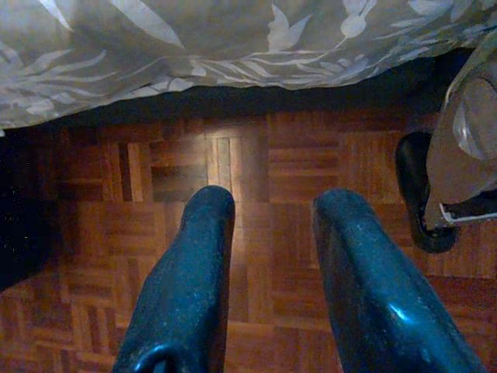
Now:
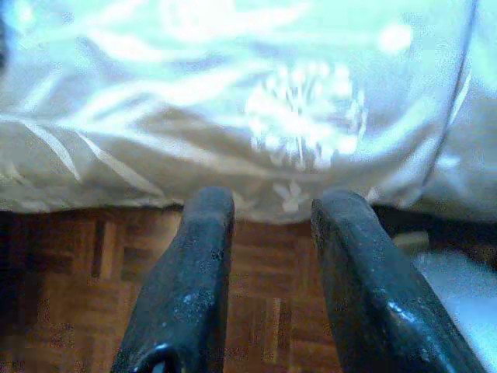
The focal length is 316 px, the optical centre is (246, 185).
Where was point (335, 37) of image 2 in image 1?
out of view
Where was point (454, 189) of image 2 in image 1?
out of view
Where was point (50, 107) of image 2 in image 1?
out of view
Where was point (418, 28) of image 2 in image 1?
out of view
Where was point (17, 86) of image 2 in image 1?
out of view
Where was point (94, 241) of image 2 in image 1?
[119, 164]
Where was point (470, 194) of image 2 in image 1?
out of view
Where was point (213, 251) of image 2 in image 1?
on the gripper
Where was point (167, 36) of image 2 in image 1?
out of view
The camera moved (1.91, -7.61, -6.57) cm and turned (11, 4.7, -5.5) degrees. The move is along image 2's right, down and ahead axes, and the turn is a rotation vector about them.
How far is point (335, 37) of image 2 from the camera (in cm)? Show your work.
In image 1: out of view, so can't triangulate
Estimated depth ≈ 22.5 cm
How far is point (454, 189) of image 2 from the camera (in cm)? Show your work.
In image 1: out of view, so can't triangulate
Estimated depth ≈ 23.2 cm
